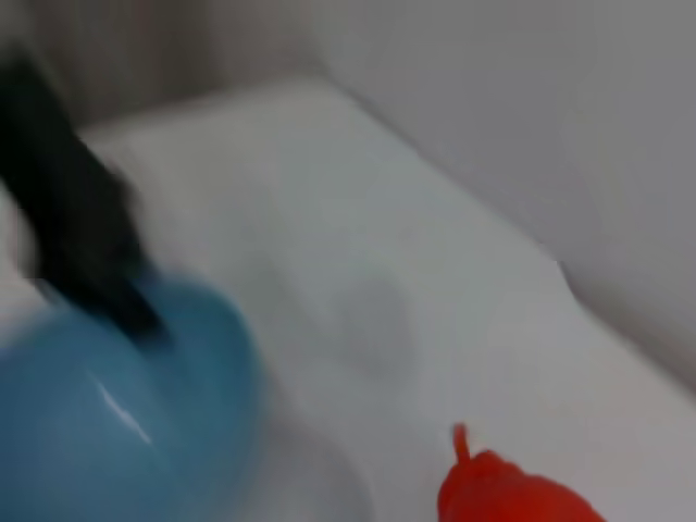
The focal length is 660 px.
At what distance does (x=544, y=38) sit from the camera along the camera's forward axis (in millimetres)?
457

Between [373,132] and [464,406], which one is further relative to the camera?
[373,132]

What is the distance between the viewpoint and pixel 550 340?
0.442 meters

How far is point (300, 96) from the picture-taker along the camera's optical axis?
2.286 ft

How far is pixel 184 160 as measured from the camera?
0.602 m

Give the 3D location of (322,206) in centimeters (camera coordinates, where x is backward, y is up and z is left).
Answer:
(-55.2, 4.7, 2.8)

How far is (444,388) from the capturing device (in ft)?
1.350

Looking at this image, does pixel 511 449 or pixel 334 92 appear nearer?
pixel 511 449

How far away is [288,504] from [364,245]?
0.218 meters

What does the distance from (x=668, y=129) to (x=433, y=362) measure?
0.205 m

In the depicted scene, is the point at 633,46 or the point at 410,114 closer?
the point at 633,46

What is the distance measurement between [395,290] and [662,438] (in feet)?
0.632

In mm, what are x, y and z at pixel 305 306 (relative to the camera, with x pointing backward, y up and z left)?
(-464, -31, 36)

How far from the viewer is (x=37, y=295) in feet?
1.551

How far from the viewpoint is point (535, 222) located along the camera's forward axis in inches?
20.55

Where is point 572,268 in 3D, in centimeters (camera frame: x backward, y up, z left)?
(-50.6, -0.4, -16.6)

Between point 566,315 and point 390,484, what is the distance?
0.181 m

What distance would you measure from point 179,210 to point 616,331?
34.8cm

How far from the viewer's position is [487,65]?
513mm

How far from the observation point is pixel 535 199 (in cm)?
51.5

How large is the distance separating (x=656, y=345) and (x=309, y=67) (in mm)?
484
